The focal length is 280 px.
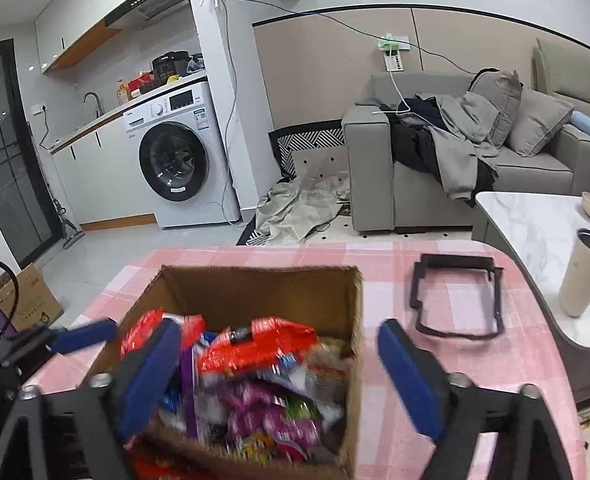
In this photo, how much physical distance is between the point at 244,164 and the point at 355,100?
0.961 m

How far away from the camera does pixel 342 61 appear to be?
5.613 ft

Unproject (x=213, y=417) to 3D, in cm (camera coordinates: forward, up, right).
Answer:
(16.0, -12.1, -5.4)

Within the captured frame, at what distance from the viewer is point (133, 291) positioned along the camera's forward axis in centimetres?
38.2

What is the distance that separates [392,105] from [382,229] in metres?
0.780

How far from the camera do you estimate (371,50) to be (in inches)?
63.74

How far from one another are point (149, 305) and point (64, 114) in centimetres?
304.2

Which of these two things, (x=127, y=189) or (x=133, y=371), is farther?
(x=127, y=189)

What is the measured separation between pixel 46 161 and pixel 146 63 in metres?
1.377

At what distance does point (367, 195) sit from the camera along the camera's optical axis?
4.359ft

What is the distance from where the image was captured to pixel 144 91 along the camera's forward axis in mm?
1612

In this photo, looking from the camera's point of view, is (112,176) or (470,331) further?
(112,176)

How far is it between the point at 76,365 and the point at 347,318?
15.65 inches

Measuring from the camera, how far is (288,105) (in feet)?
6.473

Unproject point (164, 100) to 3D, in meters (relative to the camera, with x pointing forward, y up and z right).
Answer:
(1.404, 0.844, -0.764)

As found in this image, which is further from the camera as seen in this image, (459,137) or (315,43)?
(315,43)

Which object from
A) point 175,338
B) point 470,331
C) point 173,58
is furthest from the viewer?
point 173,58

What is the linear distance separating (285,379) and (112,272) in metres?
1.852

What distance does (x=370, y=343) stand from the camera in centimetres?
29.3

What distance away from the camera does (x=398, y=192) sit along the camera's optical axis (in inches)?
50.05

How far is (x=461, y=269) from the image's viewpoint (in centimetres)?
36.6

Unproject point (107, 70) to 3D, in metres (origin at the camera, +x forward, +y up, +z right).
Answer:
(1.818, 1.588, -1.684)

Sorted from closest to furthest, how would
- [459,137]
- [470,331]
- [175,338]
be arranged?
[175,338]
[470,331]
[459,137]
